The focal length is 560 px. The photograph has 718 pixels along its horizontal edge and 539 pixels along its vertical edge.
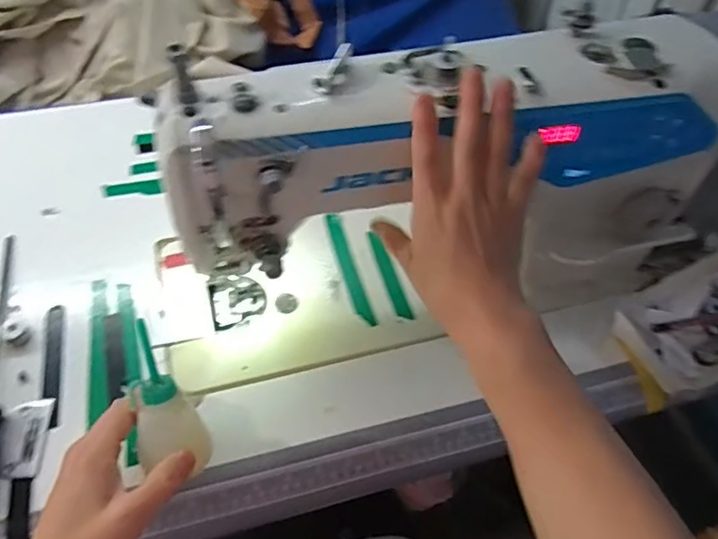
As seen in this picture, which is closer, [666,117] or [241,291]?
[666,117]

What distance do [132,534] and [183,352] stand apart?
7.23 inches

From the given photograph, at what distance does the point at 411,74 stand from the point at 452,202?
0.101m

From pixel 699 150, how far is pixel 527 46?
0.161 metres

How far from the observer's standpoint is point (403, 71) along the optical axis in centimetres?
39.6

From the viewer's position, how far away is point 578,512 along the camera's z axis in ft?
1.021

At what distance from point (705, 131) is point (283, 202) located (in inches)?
12.75

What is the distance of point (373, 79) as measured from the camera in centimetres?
39.3

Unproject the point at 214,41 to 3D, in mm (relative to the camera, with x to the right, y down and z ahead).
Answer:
(-213, -335, 825)

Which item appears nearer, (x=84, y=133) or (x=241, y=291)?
(x=241, y=291)

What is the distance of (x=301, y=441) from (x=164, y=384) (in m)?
0.139

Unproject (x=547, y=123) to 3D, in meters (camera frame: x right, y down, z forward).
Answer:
(0.132, -0.102, 0.398)

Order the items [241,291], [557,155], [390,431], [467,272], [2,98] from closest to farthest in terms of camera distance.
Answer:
[467,272] < [557,155] < [390,431] < [241,291] < [2,98]

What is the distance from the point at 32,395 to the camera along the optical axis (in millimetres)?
470

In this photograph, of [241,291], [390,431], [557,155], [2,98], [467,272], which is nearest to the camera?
[467,272]

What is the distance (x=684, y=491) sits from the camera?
3.135ft

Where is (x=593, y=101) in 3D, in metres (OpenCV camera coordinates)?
(0.164, -0.118, 0.397)

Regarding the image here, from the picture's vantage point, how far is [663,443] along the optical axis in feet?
3.234

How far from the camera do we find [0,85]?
2.488 ft

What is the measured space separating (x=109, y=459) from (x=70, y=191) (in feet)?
1.793

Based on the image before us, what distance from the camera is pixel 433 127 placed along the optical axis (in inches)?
14.42

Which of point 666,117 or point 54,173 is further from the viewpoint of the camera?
point 54,173

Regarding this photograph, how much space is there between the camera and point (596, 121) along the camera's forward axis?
40.5 cm
